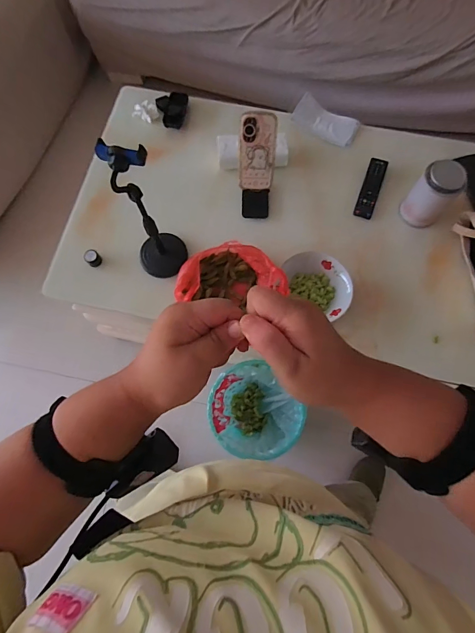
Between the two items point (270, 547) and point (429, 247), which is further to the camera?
point (429, 247)

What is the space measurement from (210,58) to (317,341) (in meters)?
1.505

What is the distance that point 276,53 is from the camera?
4.203ft

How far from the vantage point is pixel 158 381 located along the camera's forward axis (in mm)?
251

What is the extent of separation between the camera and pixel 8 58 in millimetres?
1183

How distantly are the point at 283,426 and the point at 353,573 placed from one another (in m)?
0.851

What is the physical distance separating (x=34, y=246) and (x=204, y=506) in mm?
1673

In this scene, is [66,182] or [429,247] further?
[66,182]

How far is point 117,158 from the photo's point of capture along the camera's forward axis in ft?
1.766

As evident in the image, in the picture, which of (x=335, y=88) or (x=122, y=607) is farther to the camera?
(x=335, y=88)

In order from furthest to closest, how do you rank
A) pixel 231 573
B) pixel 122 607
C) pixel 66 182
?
pixel 66 182
pixel 231 573
pixel 122 607

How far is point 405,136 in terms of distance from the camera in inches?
36.75

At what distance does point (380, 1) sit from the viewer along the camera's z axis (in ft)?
3.907

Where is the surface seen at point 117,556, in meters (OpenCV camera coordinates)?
(-0.073, 0.145, 0.216)

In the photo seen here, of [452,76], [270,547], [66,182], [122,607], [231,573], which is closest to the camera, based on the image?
[122,607]

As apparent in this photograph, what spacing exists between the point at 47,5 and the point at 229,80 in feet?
2.285

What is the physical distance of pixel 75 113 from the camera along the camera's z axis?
1.497 meters

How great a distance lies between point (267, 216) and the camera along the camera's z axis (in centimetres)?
89.1

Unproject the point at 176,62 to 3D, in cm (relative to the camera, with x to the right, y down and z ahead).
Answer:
(-24.0, -99.0, 139.3)

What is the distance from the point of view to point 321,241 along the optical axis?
876 mm

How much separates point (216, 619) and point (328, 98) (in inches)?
61.45

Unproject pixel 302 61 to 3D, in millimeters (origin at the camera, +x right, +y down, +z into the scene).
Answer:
(235, -917, 1285)

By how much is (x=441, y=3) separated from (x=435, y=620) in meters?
1.614
